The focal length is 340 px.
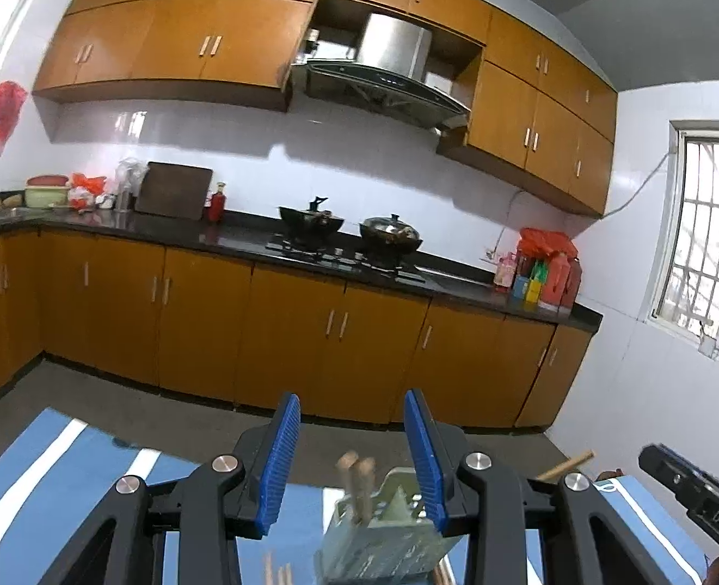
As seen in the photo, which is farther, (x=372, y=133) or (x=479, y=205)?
(x=479, y=205)

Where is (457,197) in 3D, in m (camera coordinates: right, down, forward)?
(0.595, -0.583, 1.937)

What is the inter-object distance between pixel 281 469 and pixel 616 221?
2.323 m

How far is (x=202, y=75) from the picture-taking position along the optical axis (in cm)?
119.7

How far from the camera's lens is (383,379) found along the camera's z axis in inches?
59.61

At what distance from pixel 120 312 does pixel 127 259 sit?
247 millimetres

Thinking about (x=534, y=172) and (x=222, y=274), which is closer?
(x=222, y=274)

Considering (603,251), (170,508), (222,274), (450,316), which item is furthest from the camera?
(603,251)

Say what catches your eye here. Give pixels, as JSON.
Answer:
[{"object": "striped cloth", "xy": [56, 483]}]

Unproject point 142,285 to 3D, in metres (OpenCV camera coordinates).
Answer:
(-0.907, -0.042, 1.202)

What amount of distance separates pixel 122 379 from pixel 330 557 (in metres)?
1.581

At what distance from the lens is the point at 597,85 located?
150.2 cm

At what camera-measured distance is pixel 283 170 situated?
1729 mm

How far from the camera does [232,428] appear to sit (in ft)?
4.336

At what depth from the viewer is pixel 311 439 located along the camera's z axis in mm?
1408

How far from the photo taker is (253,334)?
1.347 m

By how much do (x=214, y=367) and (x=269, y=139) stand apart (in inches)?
48.27

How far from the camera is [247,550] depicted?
27.4 cm
